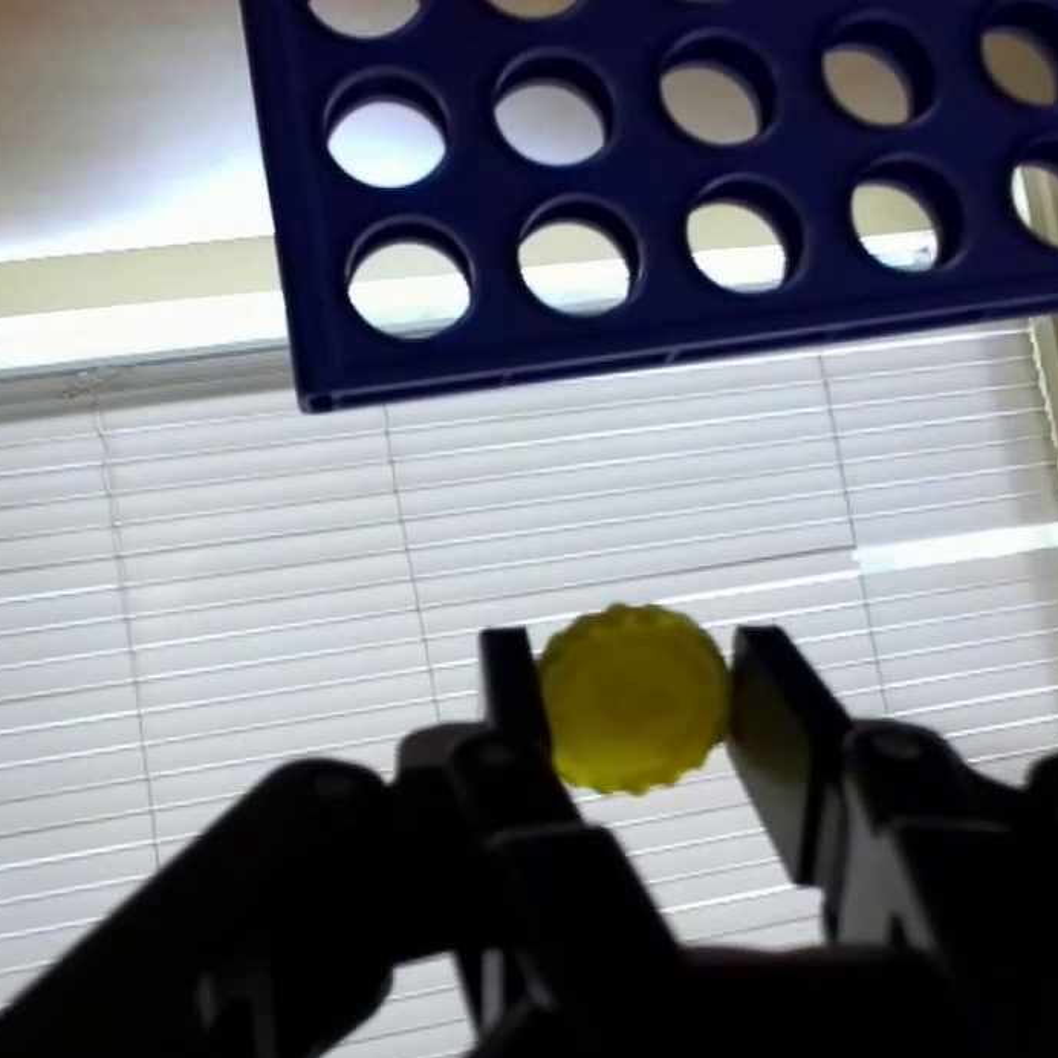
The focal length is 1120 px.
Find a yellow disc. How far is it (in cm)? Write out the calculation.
Pixel: (630, 667)
Edges: (621, 606), (653, 786)
Apparent size = √((653 − 621)² + (786 − 606)²) = 183 px
Physical size ≈ 2.7 cm
Depth = focal length × physical size / apparent size = 1120 × 2.7 / 183 = 16.5 cm
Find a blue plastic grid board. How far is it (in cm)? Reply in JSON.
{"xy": [467, 51], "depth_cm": 23.0}
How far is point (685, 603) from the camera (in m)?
0.780
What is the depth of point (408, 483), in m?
0.763
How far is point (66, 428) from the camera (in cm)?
73.7
